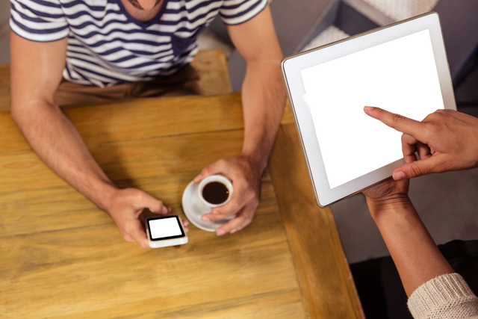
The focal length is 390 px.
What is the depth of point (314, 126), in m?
0.55
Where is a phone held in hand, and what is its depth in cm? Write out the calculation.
Position in the image: (165, 231)
Opposite edges: (146, 229), (187, 235)
Span in pixels = sqrt((187 - 146)^2 + (235 - 229)^2) = 41 px
Real span: about 6.6 cm
Depth = focal length * real span / span in pixels = 390 * 6.6 / 41 = 62.8 cm
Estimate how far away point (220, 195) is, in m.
0.69
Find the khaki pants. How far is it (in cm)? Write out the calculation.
Position in the image: (131, 88)
Opposite edges: (54, 97), (198, 82)
Span in pixels = sqrt((198 - 54)^2 + (97 - 82)^2) = 145 px
Real span: about 34.5 cm
Depth = focal length * real span / span in pixels = 390 * 34.5 / 145 = 92.8 cm
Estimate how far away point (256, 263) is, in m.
0.69
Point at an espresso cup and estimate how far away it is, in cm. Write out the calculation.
Position in the image: (215, 190)
Opposite edges: (201, 199), (230, 181)
Span in pixels = sqrt((230 - 201)^2 + (199 - 181)^2) = 34 px
Real span: about 6.1 cm
Depth = focal length * real span / span in pixels = 390 * 6.1 / 34 = 70.0 cm
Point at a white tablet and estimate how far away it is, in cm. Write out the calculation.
Position in the image: (360, 82)
Opposite edges: (309, 176), (435, 13)
Span in pixels = sqrt((435 - 309)^2 + (176 - 13)^2) = 206 px
Real span: about 29.4 cm
Depth = focal length * real span / span in pixels = 390 * 29.4 / 206 = 55.7 cm
